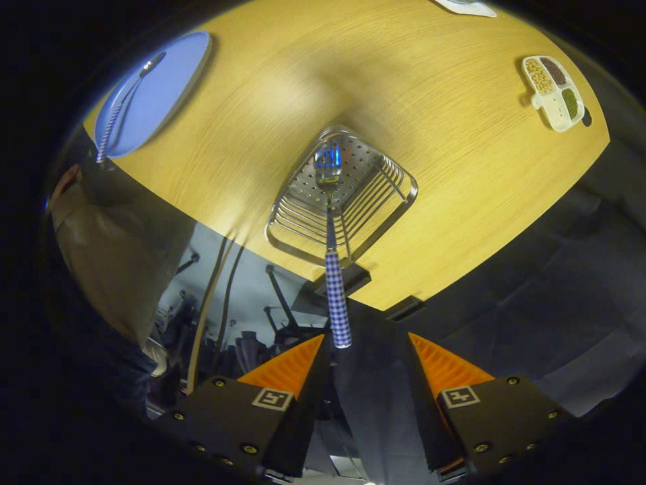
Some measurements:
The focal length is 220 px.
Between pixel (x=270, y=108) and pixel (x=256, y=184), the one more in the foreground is pixel (x=270, y=108).
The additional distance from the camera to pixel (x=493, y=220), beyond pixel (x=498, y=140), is 9.1 cm.
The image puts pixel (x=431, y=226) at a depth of 29.1 cm.
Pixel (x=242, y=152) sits 22.2 cm from the camera.
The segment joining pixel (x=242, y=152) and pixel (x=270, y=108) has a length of 6.5 cm.
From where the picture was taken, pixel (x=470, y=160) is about 21.9 cm away.
